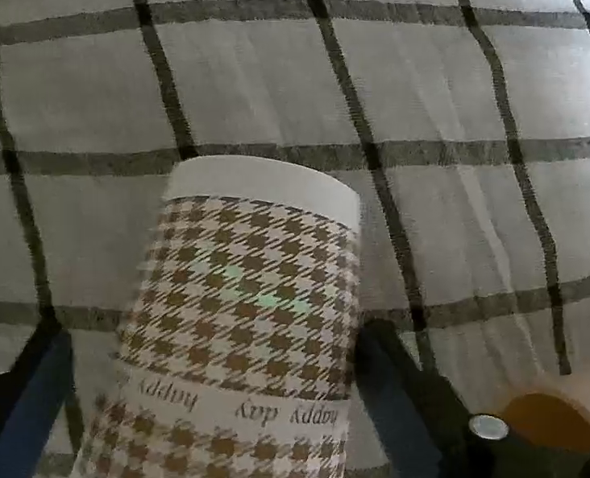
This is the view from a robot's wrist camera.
Is the camera more than 10 inches away from the cloth near x=285, y=10? Return a boolean. False
What's the camera's distance to the surface at x=553, y=66? [inches] 6.6 inches.
What's the distance from my viewpoint to the cup near x=233, y=388? [inches] 3.6 inches.
What's the camera's distance to the surface at x=395, y=138? [inches] 6.2 inches.
How far back from the lens is the surface at x=339, y=302? [inches] 4.3 inches.
What's the distance from my viewpoint to the surface at x=437, y=272? [inches] 6.1 inches.
Depth-wise, the surface at x=130, y=395 or the surface at x=489, y=137: which comes first? The surface at x=130, y=395.
How far is the cup near x=233, y=388 away from the surface at x=553, y=66? [inches] 6.6 inches.
